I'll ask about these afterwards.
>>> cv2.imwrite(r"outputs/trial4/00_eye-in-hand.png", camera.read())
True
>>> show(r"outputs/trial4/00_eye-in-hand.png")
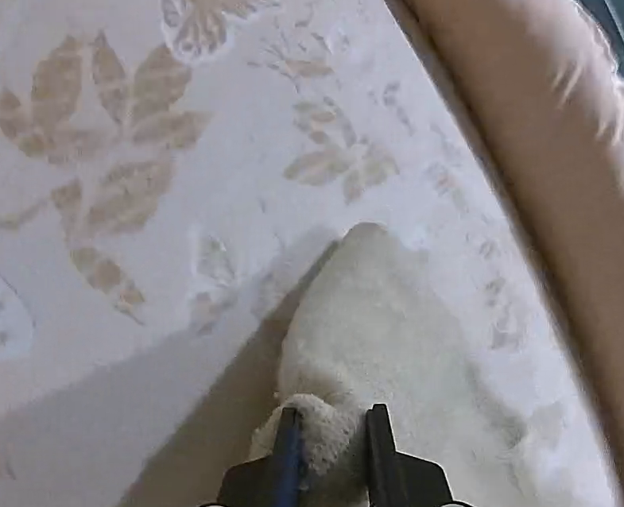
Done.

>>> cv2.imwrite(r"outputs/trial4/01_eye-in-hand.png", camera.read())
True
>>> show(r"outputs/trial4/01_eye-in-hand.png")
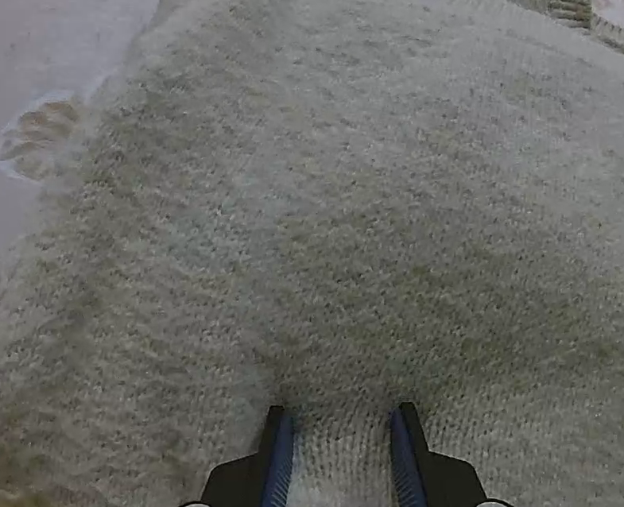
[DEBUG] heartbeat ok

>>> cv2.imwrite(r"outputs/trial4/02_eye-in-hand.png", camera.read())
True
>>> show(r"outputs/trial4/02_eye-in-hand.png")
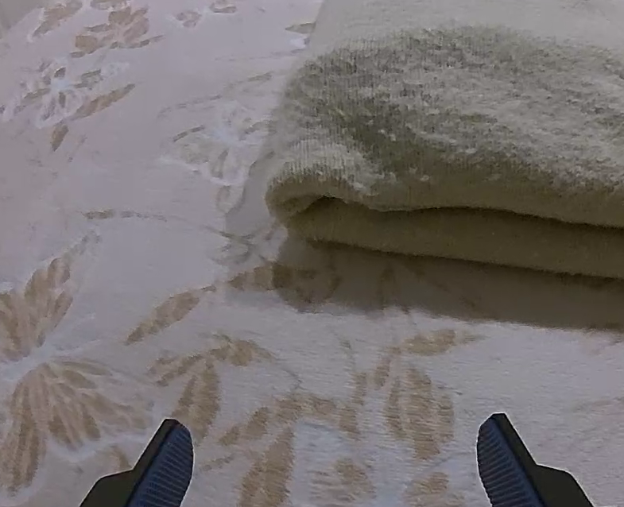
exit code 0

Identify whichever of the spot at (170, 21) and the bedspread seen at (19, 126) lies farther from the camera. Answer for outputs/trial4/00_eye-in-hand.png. The spot at (170, 21).
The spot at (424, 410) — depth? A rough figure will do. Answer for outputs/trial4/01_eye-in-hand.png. 11cm.
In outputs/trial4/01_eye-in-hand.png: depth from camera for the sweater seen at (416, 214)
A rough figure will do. 12cm.
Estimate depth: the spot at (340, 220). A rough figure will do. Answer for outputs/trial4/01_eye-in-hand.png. 12cm.
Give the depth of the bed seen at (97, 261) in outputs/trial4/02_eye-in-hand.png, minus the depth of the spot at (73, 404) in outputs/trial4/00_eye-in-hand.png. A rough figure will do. 9cm.
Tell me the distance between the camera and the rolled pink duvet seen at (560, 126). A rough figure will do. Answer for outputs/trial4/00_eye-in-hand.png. 53cm.
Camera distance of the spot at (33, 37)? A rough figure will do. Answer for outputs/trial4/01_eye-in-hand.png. 19cm.
